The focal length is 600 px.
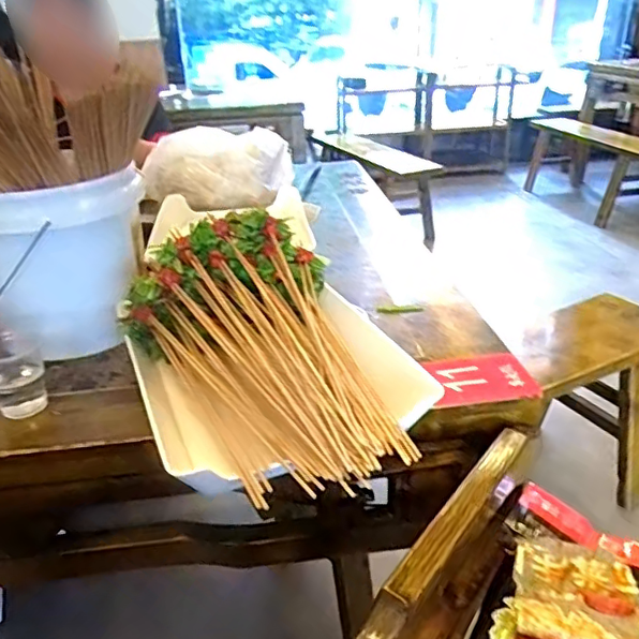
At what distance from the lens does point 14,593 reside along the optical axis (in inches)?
53.76

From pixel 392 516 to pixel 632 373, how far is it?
891 mm

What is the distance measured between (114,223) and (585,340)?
993mm

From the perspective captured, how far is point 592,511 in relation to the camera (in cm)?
144.2

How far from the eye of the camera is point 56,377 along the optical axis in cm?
70.0

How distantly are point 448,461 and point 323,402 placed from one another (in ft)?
0.638

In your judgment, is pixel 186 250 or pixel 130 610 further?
pixel 130 610

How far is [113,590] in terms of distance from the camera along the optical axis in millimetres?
1410

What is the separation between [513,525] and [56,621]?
4.043 ft

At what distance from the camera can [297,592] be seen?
1162 mm

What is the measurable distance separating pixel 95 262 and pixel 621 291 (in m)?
2.223

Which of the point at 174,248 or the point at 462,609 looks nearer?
the point at 462,609

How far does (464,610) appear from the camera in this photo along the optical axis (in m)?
0.528

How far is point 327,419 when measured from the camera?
488 millimetres

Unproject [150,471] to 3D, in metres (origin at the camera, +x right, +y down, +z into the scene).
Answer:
(-0.174, 0.157, 0.620)

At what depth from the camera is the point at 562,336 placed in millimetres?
1310

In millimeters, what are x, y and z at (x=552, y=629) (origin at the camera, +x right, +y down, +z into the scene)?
(177, 235, 455)

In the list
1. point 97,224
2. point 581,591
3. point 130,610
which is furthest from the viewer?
point 130,610

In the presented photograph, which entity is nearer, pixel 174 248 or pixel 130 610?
pixel 174 248

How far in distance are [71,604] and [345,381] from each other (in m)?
1.220

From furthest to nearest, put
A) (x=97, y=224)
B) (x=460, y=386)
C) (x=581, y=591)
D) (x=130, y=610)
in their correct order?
(x=130, y=610)
(x=97, y=224)
(x=460, y=386)
(x=581, y=591)

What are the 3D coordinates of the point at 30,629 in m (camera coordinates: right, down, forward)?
(-0.655, 0.703, 1.361)

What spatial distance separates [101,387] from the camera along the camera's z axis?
67.2 cm
